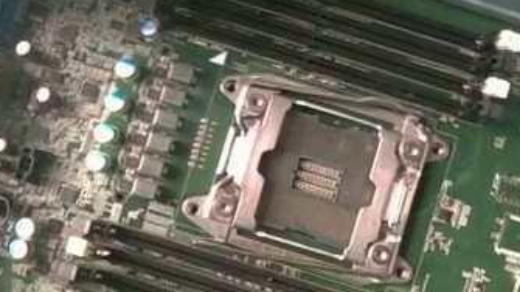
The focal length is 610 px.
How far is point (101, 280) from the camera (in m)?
0.260
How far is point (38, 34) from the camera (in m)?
0.269
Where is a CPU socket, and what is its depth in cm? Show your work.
Position in the image: (318, 170)
Endpoints: (223, 149), (412, 204)
Size in pixels = sqrt((412 - 223)^2 + (204 - 149)^2) = 197 px
Physical size: about 8.5 cm
Depth = focal length * physical size / size in pixels = 610 * 8.5 / 197 = 26.3 cm
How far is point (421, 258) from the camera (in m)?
0.268
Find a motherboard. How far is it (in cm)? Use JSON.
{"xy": [287, 180], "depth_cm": 26.5}
